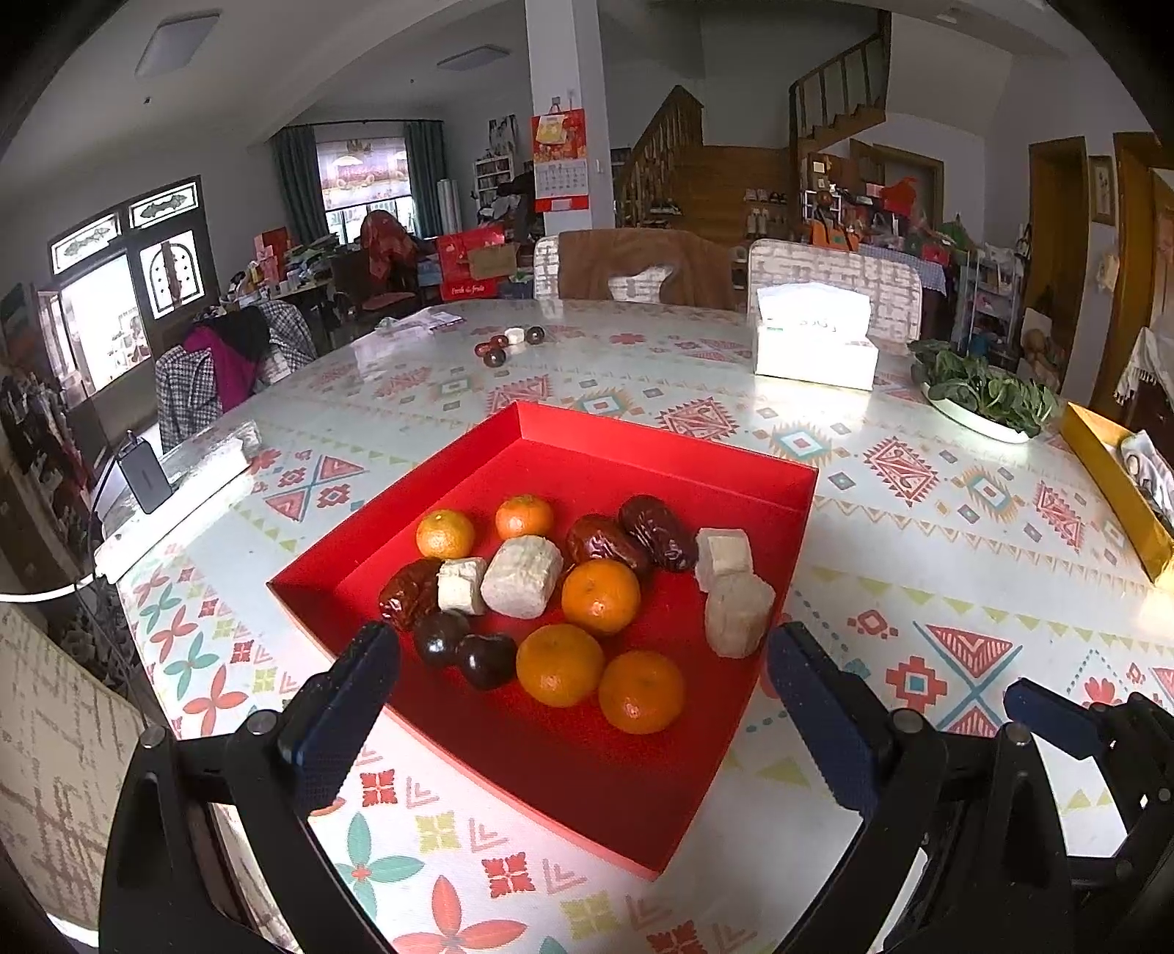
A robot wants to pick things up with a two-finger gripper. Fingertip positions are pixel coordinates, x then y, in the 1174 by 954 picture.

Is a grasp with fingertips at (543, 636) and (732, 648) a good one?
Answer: No

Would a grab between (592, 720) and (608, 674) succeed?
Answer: No

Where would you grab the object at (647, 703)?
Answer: [[576, 746], [621, 650]]

